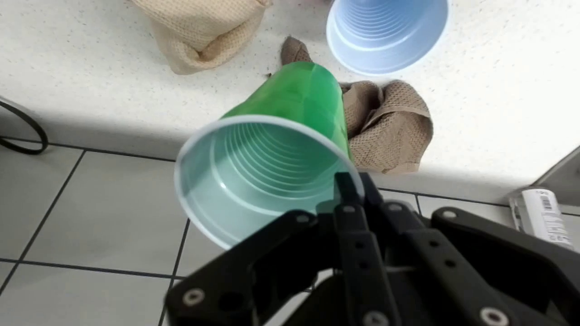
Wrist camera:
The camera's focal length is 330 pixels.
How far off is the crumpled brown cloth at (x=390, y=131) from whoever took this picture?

Around 467 mm.

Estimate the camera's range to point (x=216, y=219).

Around 178 mm.

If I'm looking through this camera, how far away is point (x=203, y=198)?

Around 175 mm.

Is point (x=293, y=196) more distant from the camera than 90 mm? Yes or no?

Yes.

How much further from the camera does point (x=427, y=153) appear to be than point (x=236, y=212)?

Around 350 mm.

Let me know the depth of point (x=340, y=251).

Around 95 mm.

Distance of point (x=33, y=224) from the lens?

Around 500 mm.

